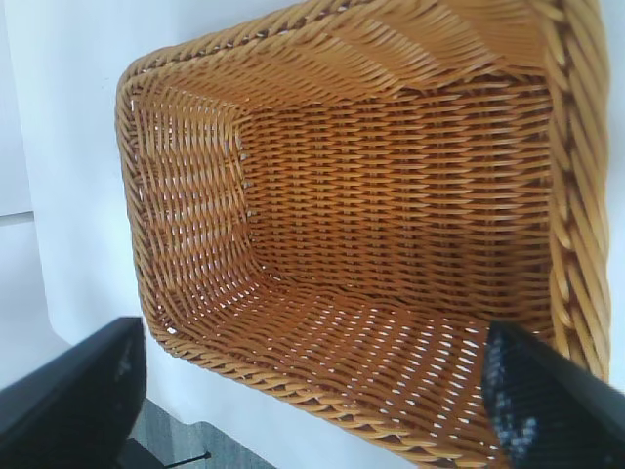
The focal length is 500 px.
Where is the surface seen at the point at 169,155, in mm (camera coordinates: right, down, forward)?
(-99, -46, 339)

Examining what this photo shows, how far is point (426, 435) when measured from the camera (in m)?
0.207

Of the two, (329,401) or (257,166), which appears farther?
(257,166)

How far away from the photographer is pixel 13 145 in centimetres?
70.5

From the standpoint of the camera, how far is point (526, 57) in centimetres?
21.2

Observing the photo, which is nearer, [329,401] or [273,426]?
[329,401]

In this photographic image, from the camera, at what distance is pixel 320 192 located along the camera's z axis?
0.320 m

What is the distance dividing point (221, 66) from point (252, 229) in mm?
138

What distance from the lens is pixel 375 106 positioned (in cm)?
28.4

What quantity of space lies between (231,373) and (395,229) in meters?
0.125

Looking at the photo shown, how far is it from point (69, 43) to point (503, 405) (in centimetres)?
56.1

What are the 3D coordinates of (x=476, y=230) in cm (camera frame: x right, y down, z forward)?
(8.2, 0.3, 25.6)

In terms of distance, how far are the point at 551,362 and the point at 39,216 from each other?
700 mm

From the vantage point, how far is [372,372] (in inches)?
9.98

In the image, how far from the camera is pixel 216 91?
0.317 meters

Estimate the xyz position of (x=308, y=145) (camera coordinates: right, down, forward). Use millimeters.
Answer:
(-5, -50, 322)

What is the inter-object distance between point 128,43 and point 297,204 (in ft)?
0.800

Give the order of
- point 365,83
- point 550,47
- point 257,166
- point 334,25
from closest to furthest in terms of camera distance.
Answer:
point 550,47 < point 334,25 < point 365,83 < point 257,166

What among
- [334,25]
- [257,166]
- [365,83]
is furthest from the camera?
[257,166]

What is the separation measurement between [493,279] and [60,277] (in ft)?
1.903

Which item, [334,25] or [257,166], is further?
[257,166]

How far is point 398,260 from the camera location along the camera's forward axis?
0.292m

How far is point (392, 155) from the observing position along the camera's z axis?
28.2 cm
